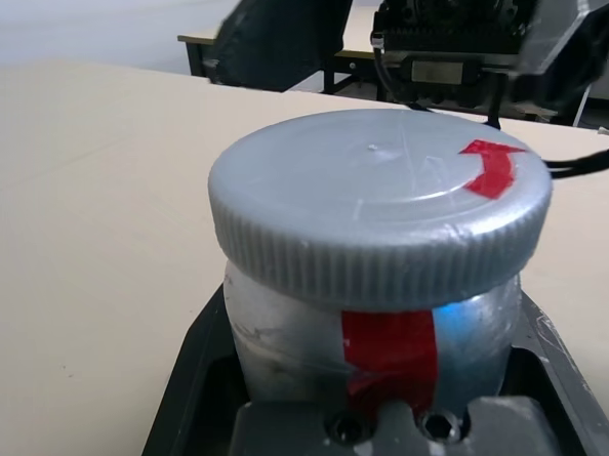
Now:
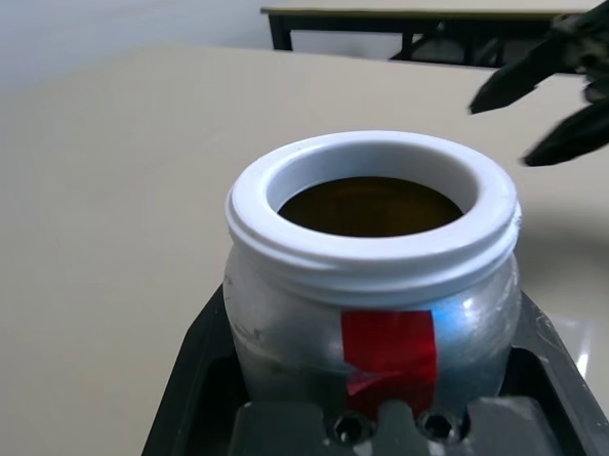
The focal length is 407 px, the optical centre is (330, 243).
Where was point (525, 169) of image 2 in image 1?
hidden
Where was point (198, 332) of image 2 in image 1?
on the gripper
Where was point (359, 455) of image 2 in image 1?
on the gripper
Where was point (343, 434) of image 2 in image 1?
on the gripper
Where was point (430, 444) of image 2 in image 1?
on the gripper
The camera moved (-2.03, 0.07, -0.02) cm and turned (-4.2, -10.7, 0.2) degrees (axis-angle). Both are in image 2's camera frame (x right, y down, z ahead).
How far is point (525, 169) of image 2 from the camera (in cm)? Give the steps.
Same point in image 1: hidden, so can't triangulate
Depth by eye ≈ 39.1 cm
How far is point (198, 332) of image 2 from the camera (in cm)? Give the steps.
Same point in image 1: it moves with the camera, so can't triangulate
Depth by eye ≈ 8.6 cm
